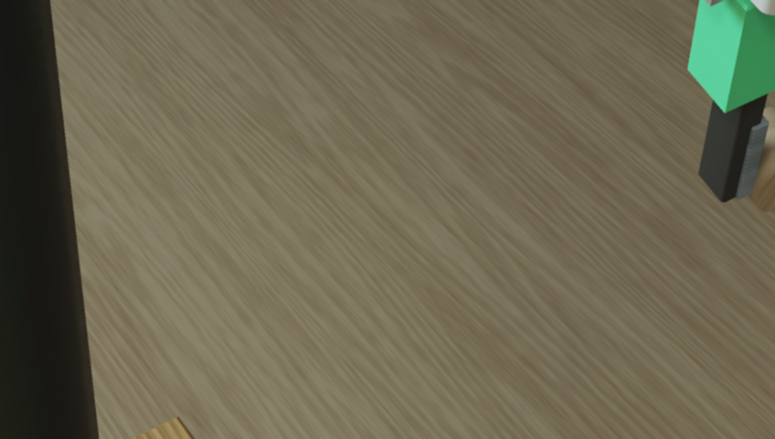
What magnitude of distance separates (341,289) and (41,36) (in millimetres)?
1670

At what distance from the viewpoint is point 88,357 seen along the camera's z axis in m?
0.36

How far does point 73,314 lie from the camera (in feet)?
1.11

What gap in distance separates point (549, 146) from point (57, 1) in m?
0.79

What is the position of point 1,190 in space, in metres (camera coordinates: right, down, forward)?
(-0.072, -0.005, 0.301)

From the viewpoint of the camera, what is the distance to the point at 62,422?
34.9cm

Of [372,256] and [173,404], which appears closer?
[173,404]

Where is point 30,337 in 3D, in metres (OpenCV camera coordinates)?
(-0.073, 0.024, 0.328)

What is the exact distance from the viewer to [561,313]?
6.343 ft

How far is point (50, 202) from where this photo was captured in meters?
0.32

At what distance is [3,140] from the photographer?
11.62 inches

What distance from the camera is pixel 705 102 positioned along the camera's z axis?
2241 millimetres

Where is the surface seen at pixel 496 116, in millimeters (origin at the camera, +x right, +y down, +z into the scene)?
(150, -142, 2212)

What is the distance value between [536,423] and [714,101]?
4.094 feet

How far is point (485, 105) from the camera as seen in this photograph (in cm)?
223.0

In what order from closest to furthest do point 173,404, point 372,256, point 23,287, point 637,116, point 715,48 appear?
point 23,287 < point 715,48 < point 173,404 < point 372,256 < point 637,116

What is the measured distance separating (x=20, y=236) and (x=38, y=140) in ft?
0.07

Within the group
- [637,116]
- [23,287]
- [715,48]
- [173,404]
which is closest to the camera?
[23,287]

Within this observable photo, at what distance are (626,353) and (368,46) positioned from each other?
0.68m

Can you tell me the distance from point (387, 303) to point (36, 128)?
1.65 meters

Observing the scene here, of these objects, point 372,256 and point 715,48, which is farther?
point 372,256

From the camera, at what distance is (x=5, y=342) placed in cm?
32.4

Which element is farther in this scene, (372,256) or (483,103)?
(483,103)
